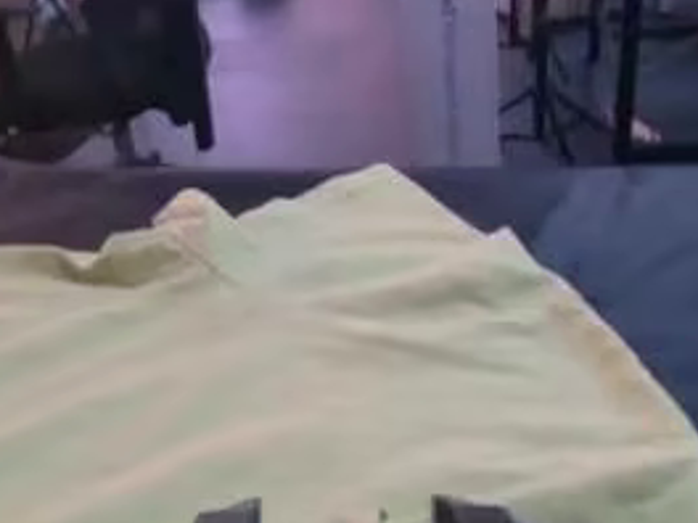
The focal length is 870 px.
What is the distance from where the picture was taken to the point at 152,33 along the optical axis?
1956 mm

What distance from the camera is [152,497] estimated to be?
0.29 meters

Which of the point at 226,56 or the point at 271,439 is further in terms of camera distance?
the point at 226,56

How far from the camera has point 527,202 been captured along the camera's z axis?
465mm

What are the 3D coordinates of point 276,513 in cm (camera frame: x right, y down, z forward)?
(-2.4, 8.3, 28.1)

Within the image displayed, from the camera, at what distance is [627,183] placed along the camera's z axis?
473mm

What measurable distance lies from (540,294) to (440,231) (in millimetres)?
82

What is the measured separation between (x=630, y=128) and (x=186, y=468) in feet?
6.80

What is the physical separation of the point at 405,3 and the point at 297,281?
2.505 feet

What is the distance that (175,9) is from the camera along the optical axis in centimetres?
200.3

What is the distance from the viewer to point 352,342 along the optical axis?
36.2 cm

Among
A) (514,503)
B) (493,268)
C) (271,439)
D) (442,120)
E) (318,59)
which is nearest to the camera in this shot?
(514,503)

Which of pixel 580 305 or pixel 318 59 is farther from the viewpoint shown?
pixel 318 59

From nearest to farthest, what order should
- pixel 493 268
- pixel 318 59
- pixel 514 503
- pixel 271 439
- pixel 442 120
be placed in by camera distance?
1. pixel 514 503
2. pixel 271 439
3. pixel 493 268
4. pixel 442 120
5. pixel 318 59

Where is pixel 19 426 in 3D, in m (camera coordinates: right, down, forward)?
(-0.130, 0.065, 0.335)

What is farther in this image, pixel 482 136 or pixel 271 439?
pixel 482 136

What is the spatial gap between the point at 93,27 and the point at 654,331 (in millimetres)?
1696

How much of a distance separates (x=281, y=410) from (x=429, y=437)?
59 mm

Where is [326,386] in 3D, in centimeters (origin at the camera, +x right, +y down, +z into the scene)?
(-0.9, 4.9, 33.8)

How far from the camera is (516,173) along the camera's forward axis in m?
0.50

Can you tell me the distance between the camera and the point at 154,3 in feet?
6.39

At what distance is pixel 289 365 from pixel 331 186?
0.17 m

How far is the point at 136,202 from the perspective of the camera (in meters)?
0.51
